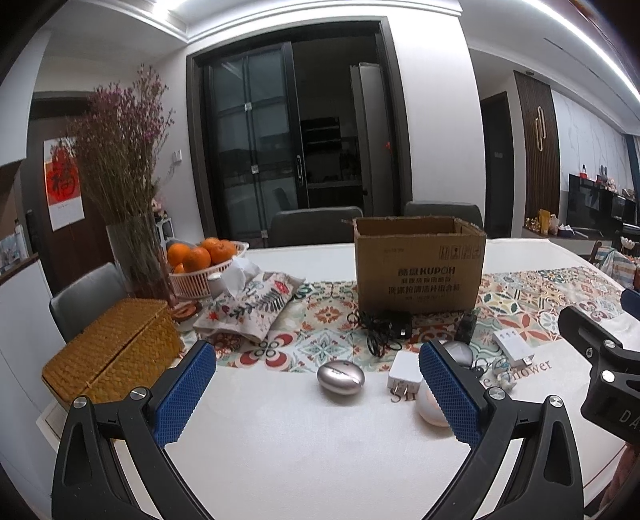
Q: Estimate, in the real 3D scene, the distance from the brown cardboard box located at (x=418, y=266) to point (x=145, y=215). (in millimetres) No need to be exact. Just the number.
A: 526
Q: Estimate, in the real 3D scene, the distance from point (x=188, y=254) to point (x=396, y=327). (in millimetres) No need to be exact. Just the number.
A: 479
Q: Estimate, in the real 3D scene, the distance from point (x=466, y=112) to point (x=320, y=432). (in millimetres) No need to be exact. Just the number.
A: 1903
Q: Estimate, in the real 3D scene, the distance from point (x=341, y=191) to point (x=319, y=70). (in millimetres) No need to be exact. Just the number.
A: 1581
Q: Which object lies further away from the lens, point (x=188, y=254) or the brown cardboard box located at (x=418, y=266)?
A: point (x=188, y=254)
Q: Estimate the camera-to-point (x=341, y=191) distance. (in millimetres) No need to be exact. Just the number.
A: 2793
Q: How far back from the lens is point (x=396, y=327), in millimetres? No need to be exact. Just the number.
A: 363
